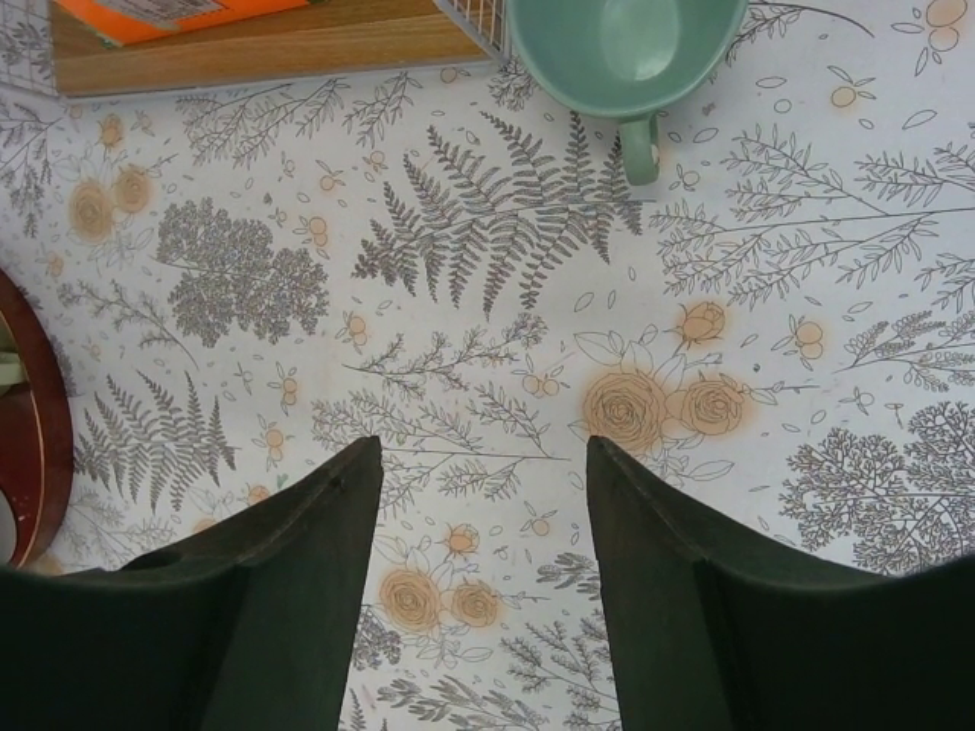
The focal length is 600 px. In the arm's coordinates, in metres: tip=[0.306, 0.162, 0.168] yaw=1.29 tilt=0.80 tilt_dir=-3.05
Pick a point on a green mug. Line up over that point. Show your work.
Green mug: pixel (617, 60)
Going straight down, the gripper lands at: (598, 369)
Gap right in the picture ≈ 0.007 m
Gap up in the picture ≈ 0.141 m
Picture right, in the arm's axes = (cos(yaw), sin(yaw)) = (cos(1.29), sin(1.29)) = (0.277, 0.961)
Picture up, in the arm's axes = (-sin(yaw), cos(yaw)) = (-0.961, 0.277)
Move = gap right × picture right + gap up × picture up = 0.007 × (0.277, 0.961) + 0.141 × (-0.961, 0.277) = (-0.134, 0.046) m
Target = tip + move = (0.306, 0.162) + (-0.134, 0.046) = (0.172, 0.208) m
Length of the move = √((-0.134)² + 0.046²) = 0.142 m
Already lined up (within 0.02 m)? 0.142 ≥ 0.02, so no
